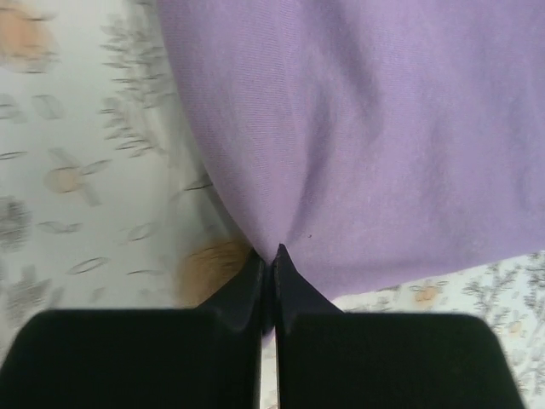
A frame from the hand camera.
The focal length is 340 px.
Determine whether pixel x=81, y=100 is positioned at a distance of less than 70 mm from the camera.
no
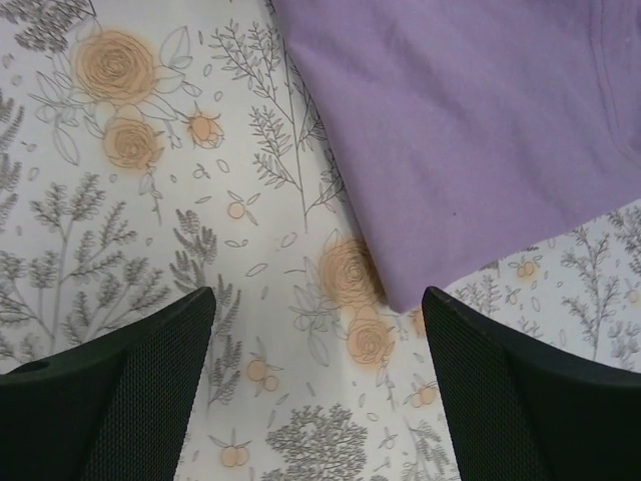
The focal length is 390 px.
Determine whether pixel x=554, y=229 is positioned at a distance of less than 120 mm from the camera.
no
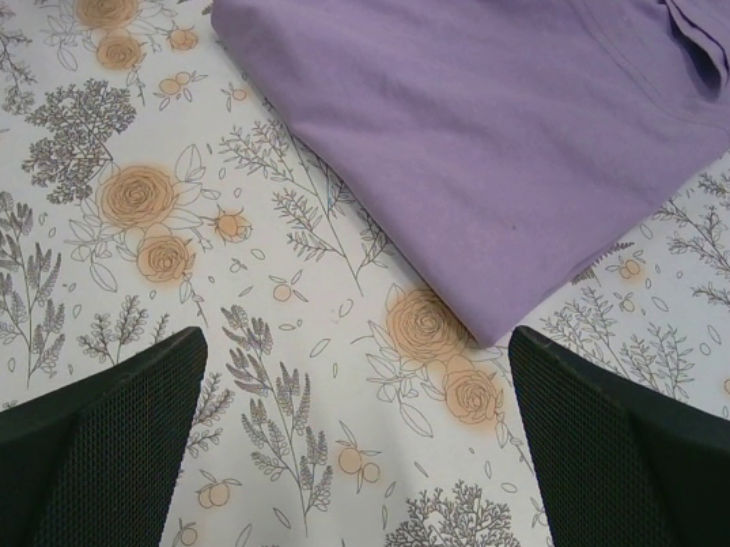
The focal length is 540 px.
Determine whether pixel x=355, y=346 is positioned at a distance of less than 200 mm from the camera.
no
